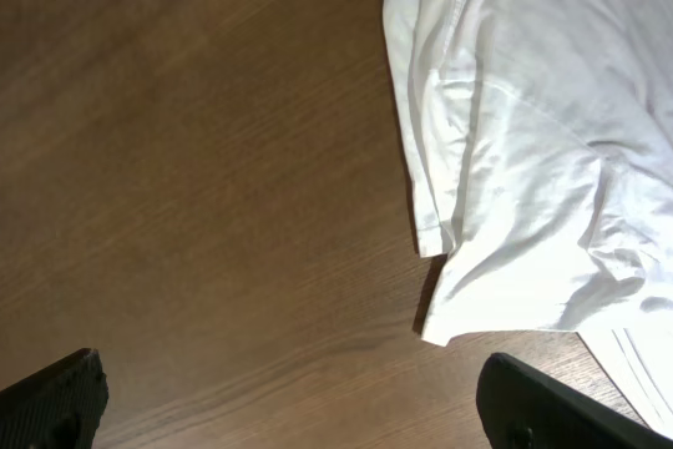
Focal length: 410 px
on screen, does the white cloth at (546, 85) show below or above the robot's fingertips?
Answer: above
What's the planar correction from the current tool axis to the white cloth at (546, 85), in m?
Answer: right 0.178m / up 0.042m
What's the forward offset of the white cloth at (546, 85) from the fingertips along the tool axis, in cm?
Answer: 22.7cm
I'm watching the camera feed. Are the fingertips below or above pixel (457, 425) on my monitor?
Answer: above
